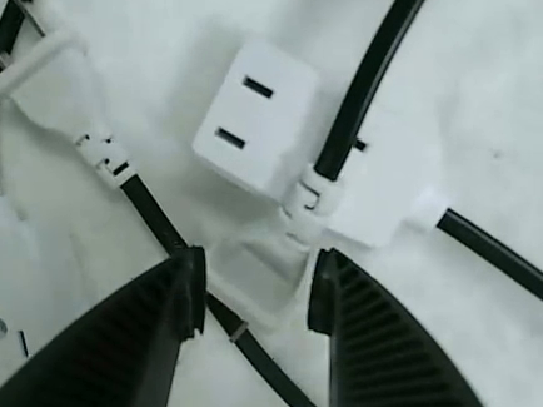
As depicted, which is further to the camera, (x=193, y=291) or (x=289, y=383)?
(x=289, y=383)

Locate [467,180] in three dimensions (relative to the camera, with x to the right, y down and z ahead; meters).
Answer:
(0.045, -0.005, 0.135)

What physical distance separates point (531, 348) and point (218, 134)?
0.089m

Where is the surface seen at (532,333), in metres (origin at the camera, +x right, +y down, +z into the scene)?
(0.061, 0.030, 0.140)

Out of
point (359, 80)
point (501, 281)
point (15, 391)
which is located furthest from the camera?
point (501, 281)

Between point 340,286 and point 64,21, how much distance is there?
97 millimetres

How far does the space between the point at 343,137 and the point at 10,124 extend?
0.095 m

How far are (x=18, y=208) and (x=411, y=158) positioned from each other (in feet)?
0.355

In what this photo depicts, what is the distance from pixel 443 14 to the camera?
128 mm

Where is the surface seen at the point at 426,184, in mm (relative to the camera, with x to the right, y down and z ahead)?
(32, -4, 121)

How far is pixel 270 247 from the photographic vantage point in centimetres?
13.2

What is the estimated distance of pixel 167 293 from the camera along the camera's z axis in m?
0.116

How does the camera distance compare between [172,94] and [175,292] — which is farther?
[172,94]

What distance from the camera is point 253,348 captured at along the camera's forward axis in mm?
149

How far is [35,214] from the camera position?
0.514 feet

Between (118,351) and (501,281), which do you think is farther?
(501,281)

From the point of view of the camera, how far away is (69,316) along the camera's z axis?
0.466ft

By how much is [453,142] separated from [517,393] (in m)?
0.063

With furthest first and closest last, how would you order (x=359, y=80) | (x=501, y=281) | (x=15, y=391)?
(x=501, y=281) → (x=359, y=80) → (x=15, y=391)

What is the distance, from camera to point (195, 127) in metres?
0.143

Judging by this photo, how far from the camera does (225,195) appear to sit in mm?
146

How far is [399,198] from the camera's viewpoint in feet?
0.396
